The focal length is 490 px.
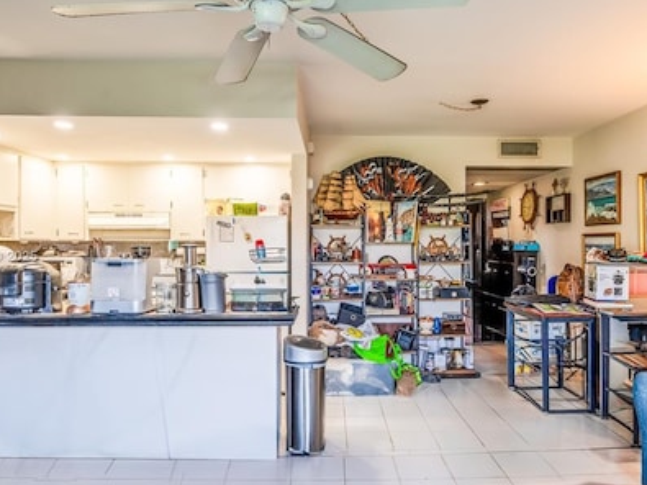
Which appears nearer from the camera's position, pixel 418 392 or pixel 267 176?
pixel 418 392

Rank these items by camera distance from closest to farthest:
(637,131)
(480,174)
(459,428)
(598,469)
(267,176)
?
(598,469), (459,428), (637,131), (267,176), (480,174)

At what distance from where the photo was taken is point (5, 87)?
3.27 metres

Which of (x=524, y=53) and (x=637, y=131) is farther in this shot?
(x=637, y=131)

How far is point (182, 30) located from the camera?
2781 mm

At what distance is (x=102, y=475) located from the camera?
2.88 metres

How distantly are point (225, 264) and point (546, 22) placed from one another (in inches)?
126

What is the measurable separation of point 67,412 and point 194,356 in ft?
2.83

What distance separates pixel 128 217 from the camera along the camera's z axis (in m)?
5.19

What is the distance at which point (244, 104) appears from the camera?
3.23 m

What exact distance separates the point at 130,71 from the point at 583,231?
4513mm

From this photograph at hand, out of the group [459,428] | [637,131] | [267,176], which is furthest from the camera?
[267,176]

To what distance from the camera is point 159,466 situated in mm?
2987

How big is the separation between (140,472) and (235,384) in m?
0.72

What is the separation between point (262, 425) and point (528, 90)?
3.10 metres

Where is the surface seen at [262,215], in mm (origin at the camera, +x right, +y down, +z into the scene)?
(-568, -253, 4752)

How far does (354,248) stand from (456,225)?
1096 millimetres

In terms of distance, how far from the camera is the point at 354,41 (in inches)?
76.7

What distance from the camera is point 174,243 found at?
5.11 metres

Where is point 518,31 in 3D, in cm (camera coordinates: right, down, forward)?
(109, -117, 271)

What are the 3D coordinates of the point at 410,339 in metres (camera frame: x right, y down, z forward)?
(0.89, 0.99, 4.93)

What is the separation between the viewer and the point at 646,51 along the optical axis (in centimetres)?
295
